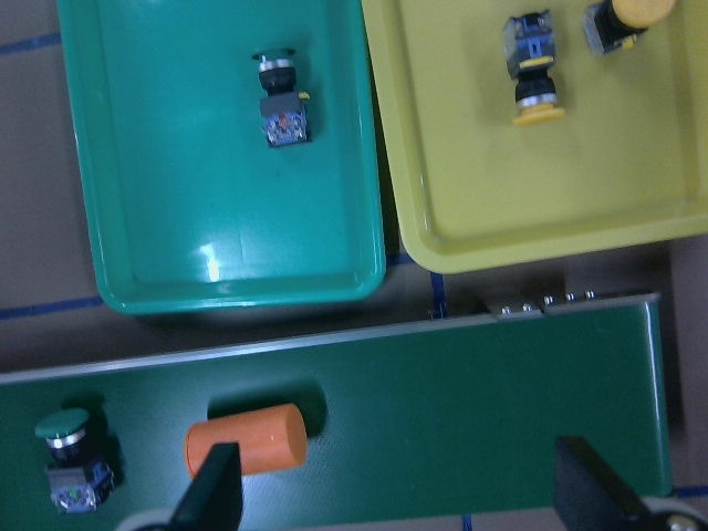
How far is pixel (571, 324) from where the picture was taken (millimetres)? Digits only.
360
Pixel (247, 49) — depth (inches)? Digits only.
16.6
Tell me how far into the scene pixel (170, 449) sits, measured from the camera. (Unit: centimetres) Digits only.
40.9
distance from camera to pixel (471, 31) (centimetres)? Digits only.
40.0
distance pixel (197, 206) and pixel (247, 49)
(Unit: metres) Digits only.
0.137
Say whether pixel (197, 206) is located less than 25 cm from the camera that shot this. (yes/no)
no
